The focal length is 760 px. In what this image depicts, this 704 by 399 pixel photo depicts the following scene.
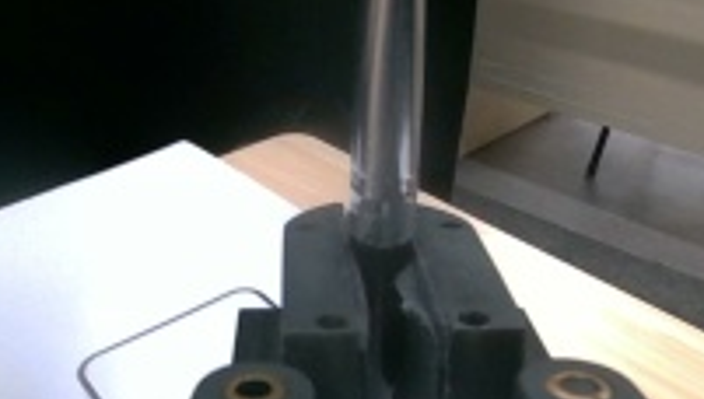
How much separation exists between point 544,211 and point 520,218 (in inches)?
2.60

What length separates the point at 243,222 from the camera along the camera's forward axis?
1.534 feet

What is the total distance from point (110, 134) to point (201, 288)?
1.730ft

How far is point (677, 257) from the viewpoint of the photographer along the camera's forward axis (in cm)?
155.5

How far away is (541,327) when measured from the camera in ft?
1.303

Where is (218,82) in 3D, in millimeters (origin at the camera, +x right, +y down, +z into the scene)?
(-170, -148, 959)

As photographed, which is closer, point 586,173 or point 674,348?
point 674,348

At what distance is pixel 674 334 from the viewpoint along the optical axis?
391 mm

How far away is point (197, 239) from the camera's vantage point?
45.0 cm

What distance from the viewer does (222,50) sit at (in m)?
0.949

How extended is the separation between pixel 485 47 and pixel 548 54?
14.9cm

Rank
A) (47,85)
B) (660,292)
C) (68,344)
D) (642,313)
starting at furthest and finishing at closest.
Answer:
(660,292) → (47,85) → (642,313) → (68,344)

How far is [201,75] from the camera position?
36.97 inches

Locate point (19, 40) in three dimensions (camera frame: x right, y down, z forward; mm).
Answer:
(-346, -165, 773)

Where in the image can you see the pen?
(383,50)

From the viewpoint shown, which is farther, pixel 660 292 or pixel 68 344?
pixel 660 292

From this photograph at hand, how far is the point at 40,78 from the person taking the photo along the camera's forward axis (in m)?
0.800

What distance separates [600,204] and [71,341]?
5.028 ft
